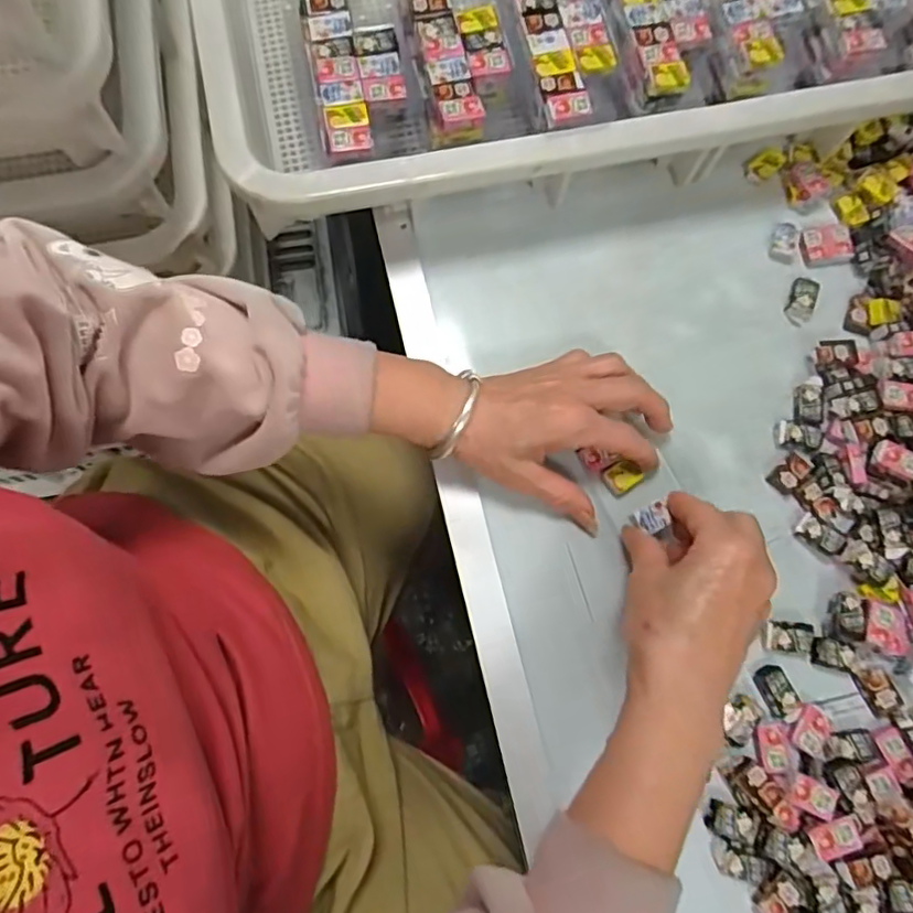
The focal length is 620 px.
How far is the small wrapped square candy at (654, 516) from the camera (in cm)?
37.4
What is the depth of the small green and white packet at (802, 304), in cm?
43.0
